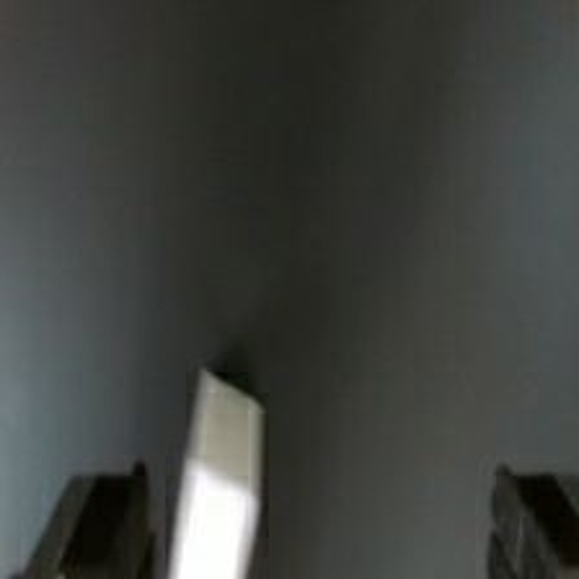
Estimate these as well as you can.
Let me know the depth of pixel 425,412. Use m.
The depth is 0.155 m.
If you stretched a string from pixel 438,241 straight to pixel 215,78, how long would it be (m)?
About 0.081 m.
Let me know the depth of pixel 267,520. Use m.
0.167 m or so.
Please estimate how far pixel 187,448 lies from pixel 425,412. Use m.
0.092 m
Distance of pixel 513,140 from camera < 0.33 m? Write 1 for yes and 0 for no.
1
How far off is pixel 78,290 from whoever took this picture (m)?
Estimated at 0.148 m.
